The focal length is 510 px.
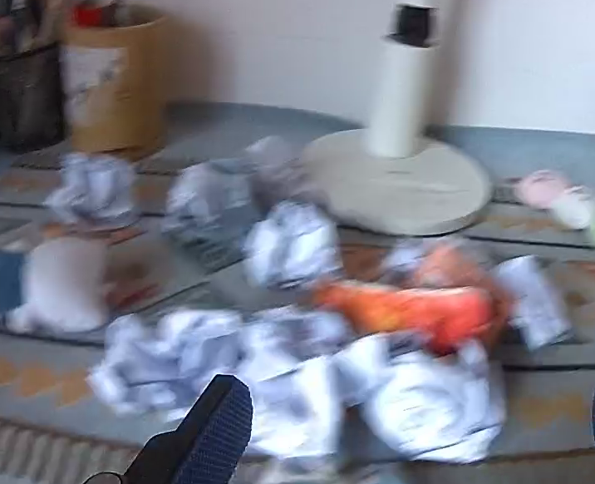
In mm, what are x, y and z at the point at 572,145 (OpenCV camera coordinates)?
(284, -103, 473)

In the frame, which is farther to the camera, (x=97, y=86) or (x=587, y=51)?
(x=587, y=51)

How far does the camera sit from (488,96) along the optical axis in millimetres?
465

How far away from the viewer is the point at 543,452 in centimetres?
21.8

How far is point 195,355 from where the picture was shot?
0.709 ft

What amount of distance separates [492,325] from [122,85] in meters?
0.329

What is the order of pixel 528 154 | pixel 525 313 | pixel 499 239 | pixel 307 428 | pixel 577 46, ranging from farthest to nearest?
pixel 528 154 > pixel 577 46 > pixel 499 239 > pixel 525 313 > pixel 307 428

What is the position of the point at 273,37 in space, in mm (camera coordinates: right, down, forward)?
(-29, -188, 452)

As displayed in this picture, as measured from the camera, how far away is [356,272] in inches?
12.96

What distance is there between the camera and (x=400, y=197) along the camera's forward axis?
1.237 feet

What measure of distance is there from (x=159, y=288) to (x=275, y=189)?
0.337ft

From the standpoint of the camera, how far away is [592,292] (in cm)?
32.1

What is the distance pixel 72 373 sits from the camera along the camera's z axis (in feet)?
0.817

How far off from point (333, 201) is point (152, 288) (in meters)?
0.144

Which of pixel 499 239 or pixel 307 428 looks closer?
pixel 307 428

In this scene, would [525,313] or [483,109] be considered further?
[483,109]

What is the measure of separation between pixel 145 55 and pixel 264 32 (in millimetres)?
121

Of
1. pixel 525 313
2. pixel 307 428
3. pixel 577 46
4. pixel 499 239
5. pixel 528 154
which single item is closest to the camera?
pixel 307 428

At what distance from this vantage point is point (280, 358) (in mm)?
208

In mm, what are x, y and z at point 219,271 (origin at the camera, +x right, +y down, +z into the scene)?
(-50, 18, 324)

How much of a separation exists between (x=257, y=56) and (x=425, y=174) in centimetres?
19.6

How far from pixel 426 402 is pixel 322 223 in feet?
0.406

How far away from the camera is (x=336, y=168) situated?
0.406m
